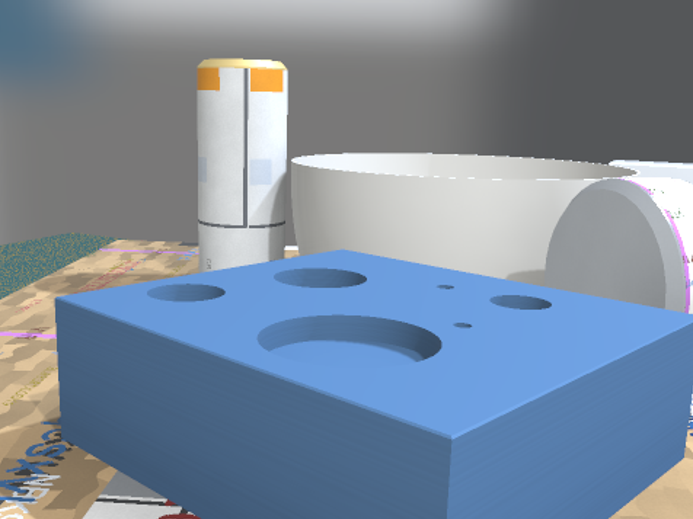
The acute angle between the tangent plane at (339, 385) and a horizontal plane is 0 deg.
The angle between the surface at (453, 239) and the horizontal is 85 deg.
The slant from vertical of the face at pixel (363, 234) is 6 deg.
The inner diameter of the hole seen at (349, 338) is 0.05 m.
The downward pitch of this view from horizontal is 11 deg.
